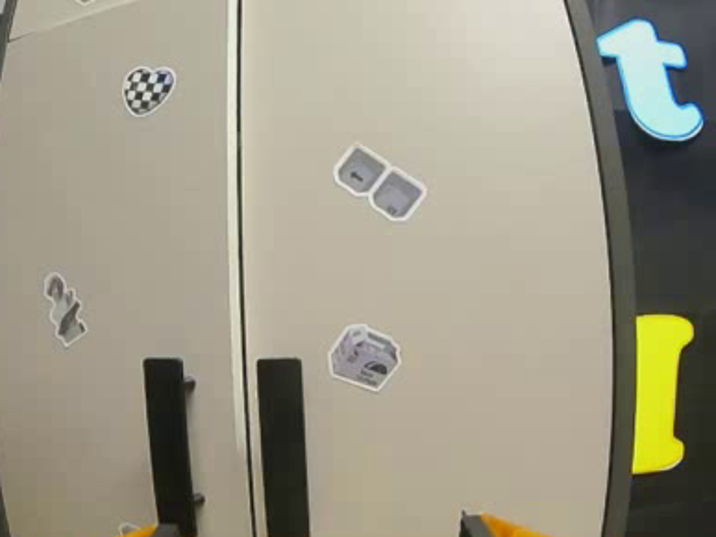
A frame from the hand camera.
please estimate depth for the point at (282, 149)
Roughly 38.4 centimetres.
Quick one: depth of the point at (302, 487)?
Roughly 34.0 centimetres.
Out of the point at (34, 104) and the point at (230, 347), which is closer in?
The point at (230, 347).
